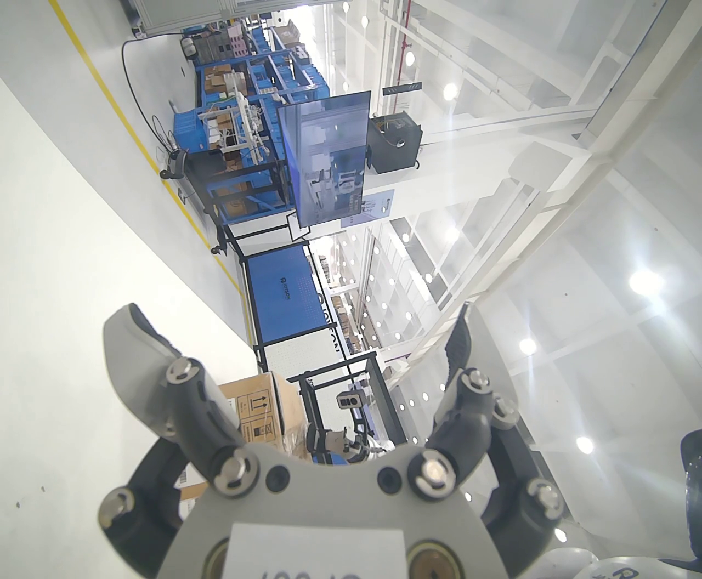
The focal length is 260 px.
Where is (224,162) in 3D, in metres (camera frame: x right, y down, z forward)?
(-1.029, -1.219, 2.385)

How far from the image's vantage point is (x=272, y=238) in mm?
3704

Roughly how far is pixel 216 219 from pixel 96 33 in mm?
1681

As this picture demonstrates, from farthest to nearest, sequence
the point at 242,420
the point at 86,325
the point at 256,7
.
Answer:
1. the point at 256,7
2. the point at 242,420
3. the point at 86,325

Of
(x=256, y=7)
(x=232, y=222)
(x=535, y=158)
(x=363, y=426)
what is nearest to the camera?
(x=363, y=426)

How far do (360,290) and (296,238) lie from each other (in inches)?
143.28

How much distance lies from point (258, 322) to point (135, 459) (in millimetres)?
3437

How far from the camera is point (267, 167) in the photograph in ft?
8.267

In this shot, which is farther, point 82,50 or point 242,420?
point 82,50

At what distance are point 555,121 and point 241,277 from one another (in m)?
5.340

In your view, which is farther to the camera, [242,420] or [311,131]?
[311,131]

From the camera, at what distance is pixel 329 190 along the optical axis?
290.5cm

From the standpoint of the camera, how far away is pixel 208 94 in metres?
3.908

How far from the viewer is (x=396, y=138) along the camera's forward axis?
3.332 metres

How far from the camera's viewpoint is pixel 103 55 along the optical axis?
1471 mm

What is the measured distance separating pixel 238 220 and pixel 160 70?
1.658m

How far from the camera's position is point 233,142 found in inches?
108.27

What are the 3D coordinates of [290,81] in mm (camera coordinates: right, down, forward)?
(-724, -3431, 4089)

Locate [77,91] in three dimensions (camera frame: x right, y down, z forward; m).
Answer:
(-1.329, -1.047, 1.201)

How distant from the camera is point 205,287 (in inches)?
95.13

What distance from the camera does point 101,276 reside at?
0.312 meters

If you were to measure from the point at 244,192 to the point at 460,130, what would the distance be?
11.019 feet

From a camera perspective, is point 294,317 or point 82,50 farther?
point 294,317
